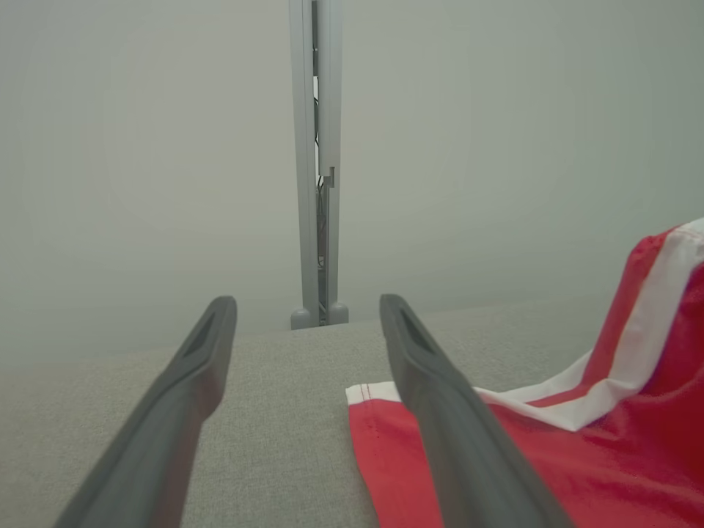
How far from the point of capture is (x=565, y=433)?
239 mm

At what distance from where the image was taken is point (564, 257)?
0.79m

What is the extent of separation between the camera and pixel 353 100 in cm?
58.3

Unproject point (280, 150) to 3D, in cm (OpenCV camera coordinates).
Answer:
(-11.4, -18.1, 57.3)

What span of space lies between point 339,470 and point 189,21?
571 mm

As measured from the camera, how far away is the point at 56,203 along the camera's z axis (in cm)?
50.3

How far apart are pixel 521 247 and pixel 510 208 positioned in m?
0.09

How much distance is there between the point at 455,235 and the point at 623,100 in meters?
0.38

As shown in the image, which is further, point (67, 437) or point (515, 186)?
point (515, 186)

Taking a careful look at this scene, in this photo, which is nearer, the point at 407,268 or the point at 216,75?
the point at 216,75

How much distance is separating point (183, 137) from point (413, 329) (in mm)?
549

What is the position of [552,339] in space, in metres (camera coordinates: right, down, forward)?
(0.212, 0.080, 0.396)

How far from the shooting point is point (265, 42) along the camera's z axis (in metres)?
0.51

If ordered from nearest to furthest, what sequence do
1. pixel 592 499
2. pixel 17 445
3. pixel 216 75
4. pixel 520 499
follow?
pixel 520 499 < pixel 592 499 < pixel 17 445 < pixel 216 75

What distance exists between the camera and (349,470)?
22.7 centimetres

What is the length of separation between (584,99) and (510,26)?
195mm

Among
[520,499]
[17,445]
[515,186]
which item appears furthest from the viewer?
[515,186]

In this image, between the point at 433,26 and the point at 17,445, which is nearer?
the point at 17,445

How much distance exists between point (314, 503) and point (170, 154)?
51.4cm

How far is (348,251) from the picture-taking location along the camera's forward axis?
2.234 ft

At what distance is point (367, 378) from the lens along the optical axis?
31.5 centimetres

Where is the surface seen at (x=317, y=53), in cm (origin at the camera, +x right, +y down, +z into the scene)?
(-5.2, -32.0, 55.5)

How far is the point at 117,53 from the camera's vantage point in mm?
464
